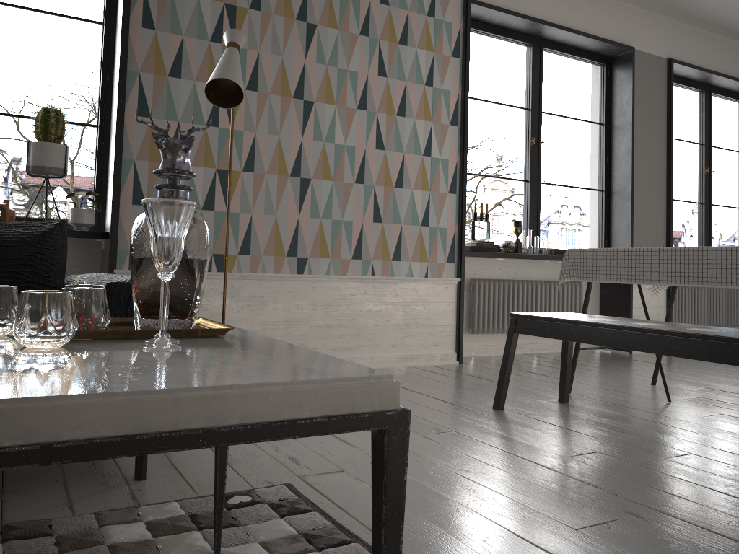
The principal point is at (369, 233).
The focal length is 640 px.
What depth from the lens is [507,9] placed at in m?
4.83

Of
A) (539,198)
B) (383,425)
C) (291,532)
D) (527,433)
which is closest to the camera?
(383,425)

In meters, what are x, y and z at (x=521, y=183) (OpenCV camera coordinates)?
(10.97, -3.60, 46.11)

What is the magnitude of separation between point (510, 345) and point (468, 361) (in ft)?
5.60

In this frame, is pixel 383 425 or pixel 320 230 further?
pixel 320 230

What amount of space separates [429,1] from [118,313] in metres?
3.41

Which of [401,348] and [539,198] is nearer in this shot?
[401,348]

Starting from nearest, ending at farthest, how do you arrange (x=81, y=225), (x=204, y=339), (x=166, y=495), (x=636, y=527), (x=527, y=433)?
(x=204, y=339) → (x=636, y=527) → (x=166, y=495) → (x=527, y=433) → (x=81, y=225)

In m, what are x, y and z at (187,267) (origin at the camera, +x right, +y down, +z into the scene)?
(-0.33, 0.06, 1.17)

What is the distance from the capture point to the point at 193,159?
3.63m

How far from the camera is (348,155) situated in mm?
4119

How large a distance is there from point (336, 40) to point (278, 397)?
368 centimetres

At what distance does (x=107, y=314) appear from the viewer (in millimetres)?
1095

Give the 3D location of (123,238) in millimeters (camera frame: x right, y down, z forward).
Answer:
(-1323, 27, 3427)

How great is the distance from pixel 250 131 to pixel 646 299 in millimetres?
3725

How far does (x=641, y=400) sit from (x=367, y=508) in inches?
85.5

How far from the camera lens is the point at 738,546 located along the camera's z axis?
1.54m

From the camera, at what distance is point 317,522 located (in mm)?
1554

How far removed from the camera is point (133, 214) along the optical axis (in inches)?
136

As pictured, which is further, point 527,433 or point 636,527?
point 527,433

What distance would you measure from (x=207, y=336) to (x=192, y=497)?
79 centimetres

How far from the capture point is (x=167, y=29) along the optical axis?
3579mm

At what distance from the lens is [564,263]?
344cm
